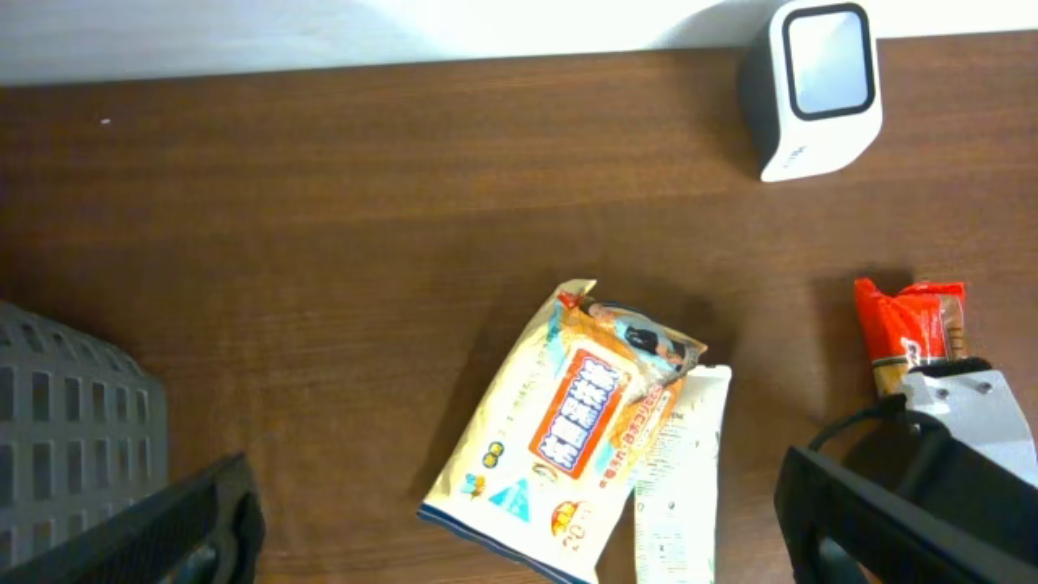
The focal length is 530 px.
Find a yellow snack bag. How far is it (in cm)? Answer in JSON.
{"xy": [531, 489], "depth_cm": 36.9}
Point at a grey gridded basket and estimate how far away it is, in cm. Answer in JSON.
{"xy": [81, 399], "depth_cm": 29.7}
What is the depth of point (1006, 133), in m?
0.50
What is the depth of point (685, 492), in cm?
36.9
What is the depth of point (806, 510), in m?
0.09
